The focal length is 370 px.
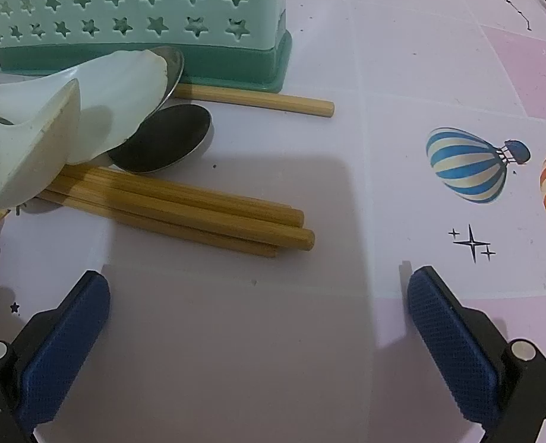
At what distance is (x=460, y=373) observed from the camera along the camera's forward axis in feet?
0.25

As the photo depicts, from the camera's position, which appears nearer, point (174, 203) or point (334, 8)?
point (174, 203)

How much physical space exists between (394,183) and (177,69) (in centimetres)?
10.1

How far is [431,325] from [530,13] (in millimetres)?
310

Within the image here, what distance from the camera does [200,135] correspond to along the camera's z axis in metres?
0.14

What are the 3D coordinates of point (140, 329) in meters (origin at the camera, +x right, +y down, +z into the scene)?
(-0.044, 0.037, 0.114)

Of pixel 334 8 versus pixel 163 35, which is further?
pixel 334 8

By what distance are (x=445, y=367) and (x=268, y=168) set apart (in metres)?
0.10

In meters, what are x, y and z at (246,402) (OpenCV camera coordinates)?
(-0.008, 0.057, 0.104)

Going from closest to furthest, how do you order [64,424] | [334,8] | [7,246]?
1. [64,424]
2. [7,246]
3. [334,8]

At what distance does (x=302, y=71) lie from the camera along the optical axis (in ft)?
0.57

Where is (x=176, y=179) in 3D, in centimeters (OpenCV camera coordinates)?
(-3.8, -1.6, 14.3)

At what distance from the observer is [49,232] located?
12.9cm

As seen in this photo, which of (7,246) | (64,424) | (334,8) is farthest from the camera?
(334,8)

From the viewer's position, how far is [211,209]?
5.08 inches

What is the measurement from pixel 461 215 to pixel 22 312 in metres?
0.18

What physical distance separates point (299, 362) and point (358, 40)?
174 millimetres

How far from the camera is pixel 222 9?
13.0cm

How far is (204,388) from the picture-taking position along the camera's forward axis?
10.6cm

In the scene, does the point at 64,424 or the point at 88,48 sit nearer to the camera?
the point at 64,424

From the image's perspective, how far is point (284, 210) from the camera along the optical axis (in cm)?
12.8

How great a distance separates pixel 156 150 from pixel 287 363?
0.298 ft

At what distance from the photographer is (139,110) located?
129 millimetres
